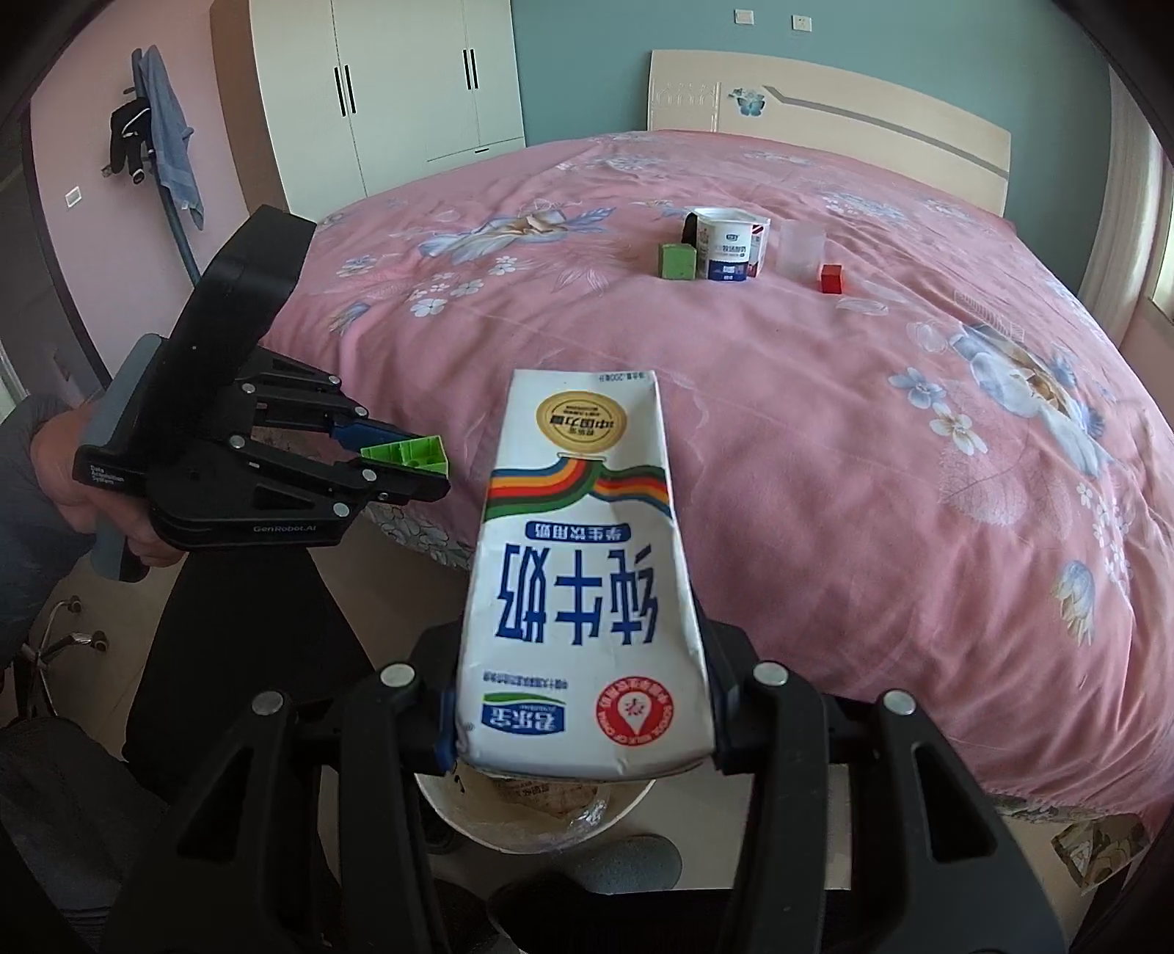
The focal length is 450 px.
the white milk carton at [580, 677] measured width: 1.8 inches
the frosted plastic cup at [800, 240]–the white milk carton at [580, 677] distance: 17.5 inches
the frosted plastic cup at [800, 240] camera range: 14.0 inches
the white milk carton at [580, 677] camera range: 3.1 inches
